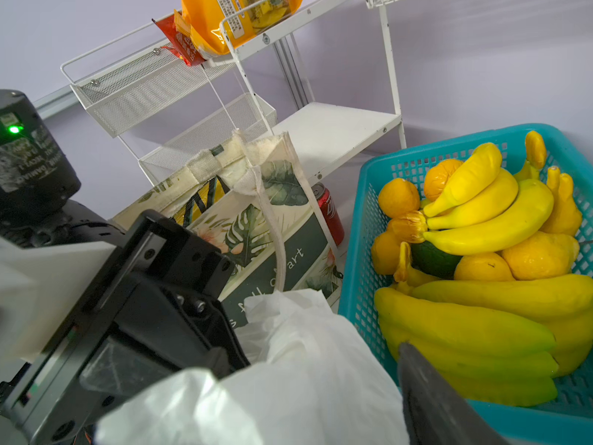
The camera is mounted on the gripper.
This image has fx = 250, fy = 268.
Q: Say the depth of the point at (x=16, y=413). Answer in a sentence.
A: It's 112 mm away.
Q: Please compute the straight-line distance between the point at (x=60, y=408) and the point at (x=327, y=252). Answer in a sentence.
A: I'd say 304 mm.
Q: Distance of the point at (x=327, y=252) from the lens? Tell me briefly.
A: Roughly 376 mm.
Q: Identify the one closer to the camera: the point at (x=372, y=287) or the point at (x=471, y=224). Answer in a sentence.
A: The closer one is the point at (x=471, y=224).
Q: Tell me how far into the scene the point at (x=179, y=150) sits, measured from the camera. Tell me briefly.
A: Roughly 643 mm.
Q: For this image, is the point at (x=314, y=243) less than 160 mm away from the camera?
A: no
